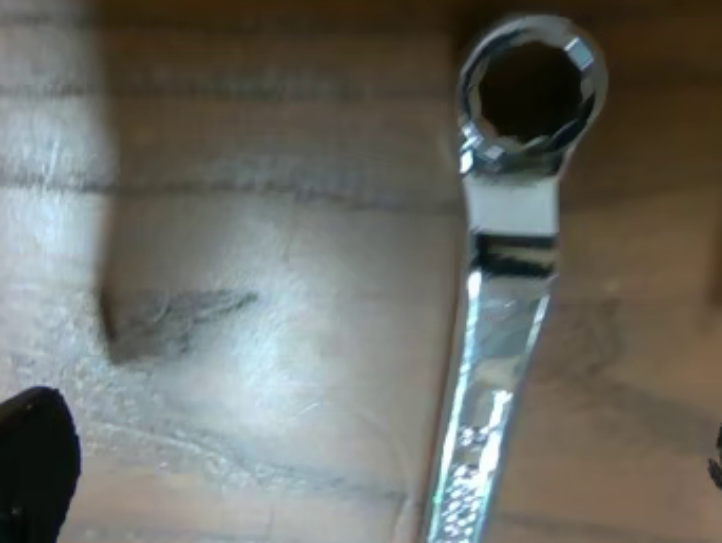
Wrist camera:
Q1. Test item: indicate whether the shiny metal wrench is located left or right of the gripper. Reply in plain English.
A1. Right, that's it.

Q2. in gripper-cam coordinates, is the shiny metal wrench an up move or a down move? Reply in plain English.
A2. Up, as the camera sees it.

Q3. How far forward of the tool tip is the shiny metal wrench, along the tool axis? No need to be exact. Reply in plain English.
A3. About 17 mm along the axis.

